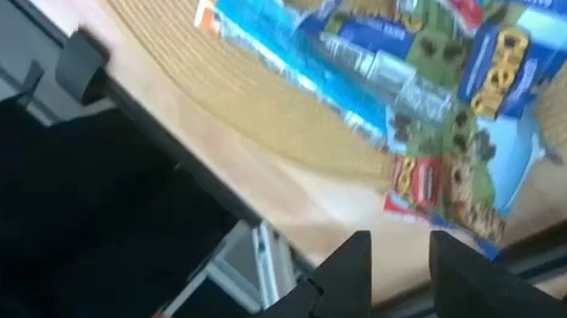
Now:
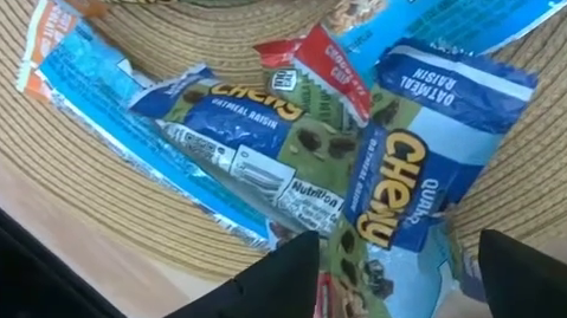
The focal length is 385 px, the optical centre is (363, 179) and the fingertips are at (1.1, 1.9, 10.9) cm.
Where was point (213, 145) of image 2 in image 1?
[357, 54]
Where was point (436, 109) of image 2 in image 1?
[538, 7]
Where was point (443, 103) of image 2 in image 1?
[543, 3]
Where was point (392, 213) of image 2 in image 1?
[499, 91]
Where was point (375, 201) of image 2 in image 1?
[487, 82]
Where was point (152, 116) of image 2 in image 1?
[315, 33]
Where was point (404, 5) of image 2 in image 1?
out of view
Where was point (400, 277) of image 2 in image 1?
[502, 141]
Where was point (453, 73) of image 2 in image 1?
out of view
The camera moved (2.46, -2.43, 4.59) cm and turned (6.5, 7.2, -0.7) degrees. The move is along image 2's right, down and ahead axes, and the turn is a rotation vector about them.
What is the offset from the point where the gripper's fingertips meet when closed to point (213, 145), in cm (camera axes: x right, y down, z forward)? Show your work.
Same point in image 1: (357, 54)
Lens distortion: small
With the camera's turn undone = (357, 54) rotated by (-6.5, -7.2, 0.7) degrees = (310, 100)
Parallax in x = 310 − 213 = 97 px
Pixels from centre = 310 − 363 = -53 px
Depth = (focal length × move right − pixels from centre × move ahead) ÷ parallax = (385 × 2.46 − (-53) × 4.59) ÷ 97 = (947.1 − (-243.27)) ÷ 97 = 1190.37 ÷ 97 = 12.3 cm
Right of the camera = (x − centre x) × depth ÷ focal length = (213 − 363) × 12.3 ÷ 385 = -4.8 cm
Down from the camera = (y − centre y) × depth ÷ focal length = (145 − 179) × 12.3 ÷ 385 = -1.1 cm
From the fingertips = (right, down, depth) − fingertips = (-4.8, -1.1, 12.3) − (1.1, 1.9, 10.9) = (-5.9, -3.0, 1.4) cm
Would the fingertips close on that exact spot? no
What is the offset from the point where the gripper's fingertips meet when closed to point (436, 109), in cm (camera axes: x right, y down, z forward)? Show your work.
Same point in image 1: (538, 7)
Lens distortion: small
With the camera's turn undone = (538, 7) rotated by (-6.5, -7.2, 0.7) degrees = (478, 65)
Parallax in y = 65 − 109 = -44 px
Pixels from centre = 65 − 179 = -114 px
Depth = (focal length × move down − pixels from centre × move ahead) ÷ parallax = (385 × (-2.43) − (-114) × 4.59) ÷ (-44) = (-935.55 − (-523.26)) ÷ (-44) = -412.29 ÷ (-44) = 9.4 cm
Right of the camera = (x − centre x) × depth ÷ focal length = (436 − 363) × 9.4 ÷ 385 = 1.8 cm
Down from the camera = (y − centre y) × depth ÷ focal length = (109 − 179) × 9.4 ÷ 385 = -1.7 cm
From the fingertips = (right, down, depth) − fingertips = (1.8, -1.7, 9.4) − (1.1, 1.9, 10.9) = (0.7, -3.6, -1.5) cm
Would the fingertips close on that exact spot? no
